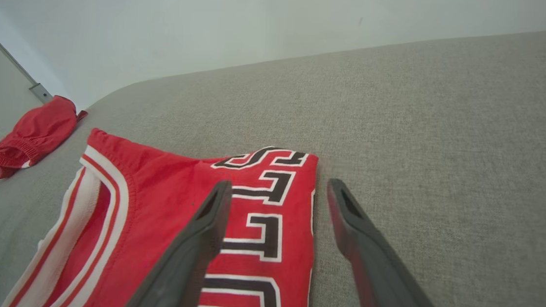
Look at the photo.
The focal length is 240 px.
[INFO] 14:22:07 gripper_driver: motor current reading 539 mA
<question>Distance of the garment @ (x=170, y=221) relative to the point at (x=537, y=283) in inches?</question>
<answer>7.7</answer>
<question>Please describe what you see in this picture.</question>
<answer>Red fabric with black, white-outlined lettering and white striped trim lies on a grey surface near your gripper, with another red fabric item farther back on the left.</answer>
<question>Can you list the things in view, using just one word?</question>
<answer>Clothing</answer>
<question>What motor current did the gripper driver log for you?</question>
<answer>The gripper driver logged a motor current of 539 mA.</answer>
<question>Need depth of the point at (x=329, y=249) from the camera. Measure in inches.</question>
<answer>5.3</answer>
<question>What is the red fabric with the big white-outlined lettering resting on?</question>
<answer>It is lying on a flat grey surface.</answer>
